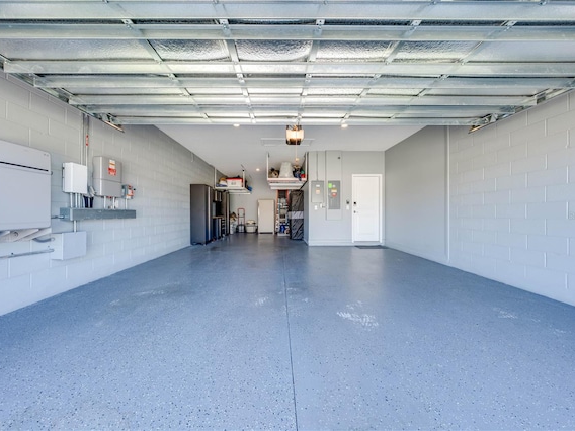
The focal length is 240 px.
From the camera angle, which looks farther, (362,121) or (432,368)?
(362,121)

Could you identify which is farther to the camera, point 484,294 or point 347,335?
point 484,294

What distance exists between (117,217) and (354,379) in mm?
4087

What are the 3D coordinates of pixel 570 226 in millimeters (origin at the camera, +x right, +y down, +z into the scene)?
(3289, 124, 2874)

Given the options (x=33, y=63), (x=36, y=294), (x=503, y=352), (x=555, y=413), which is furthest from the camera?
(x=36, y=294)

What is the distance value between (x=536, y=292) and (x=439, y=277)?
1.06 meters

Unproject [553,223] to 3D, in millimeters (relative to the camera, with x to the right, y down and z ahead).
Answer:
(3276, 94, 3042)

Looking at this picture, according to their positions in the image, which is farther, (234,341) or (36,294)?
(36,294)

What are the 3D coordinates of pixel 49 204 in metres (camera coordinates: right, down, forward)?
(-2.72, -0.12, 2.61)

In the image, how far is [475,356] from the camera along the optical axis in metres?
1.76

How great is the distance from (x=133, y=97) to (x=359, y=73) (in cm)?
276

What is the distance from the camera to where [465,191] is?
4429 millimetres

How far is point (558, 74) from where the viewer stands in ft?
8.07

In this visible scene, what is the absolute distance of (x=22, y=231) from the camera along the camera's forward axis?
97.9 inches

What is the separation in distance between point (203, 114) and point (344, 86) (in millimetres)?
2063

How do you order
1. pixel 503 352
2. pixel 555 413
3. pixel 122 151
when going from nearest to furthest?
1. pixel 555 413
2. pixel 503 352
3. pixel 122 151

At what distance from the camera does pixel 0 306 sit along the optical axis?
2.31m

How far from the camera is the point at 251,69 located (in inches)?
95.4

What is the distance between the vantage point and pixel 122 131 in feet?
13.6

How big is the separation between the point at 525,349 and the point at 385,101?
2.86 m

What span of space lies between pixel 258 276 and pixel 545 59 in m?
4.14

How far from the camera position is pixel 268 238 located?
10547 mm

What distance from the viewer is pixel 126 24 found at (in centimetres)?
186
